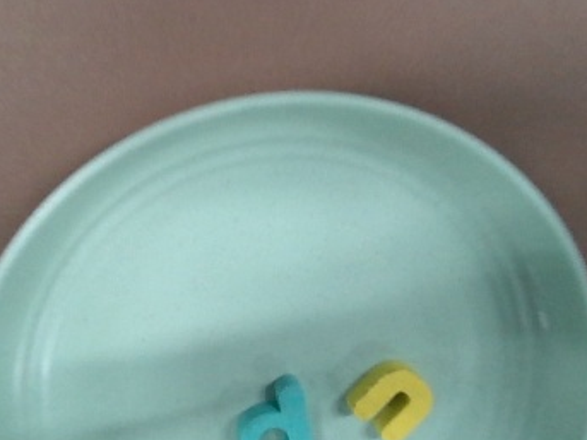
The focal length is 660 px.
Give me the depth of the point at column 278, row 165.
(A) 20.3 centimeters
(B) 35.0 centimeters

A

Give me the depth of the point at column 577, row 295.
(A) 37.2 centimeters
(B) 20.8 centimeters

B

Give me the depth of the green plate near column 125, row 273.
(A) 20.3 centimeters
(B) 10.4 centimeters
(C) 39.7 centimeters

A

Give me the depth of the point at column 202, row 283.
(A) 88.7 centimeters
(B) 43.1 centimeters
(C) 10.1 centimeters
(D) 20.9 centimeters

D

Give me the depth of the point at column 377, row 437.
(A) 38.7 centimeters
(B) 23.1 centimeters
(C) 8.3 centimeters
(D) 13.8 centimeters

B

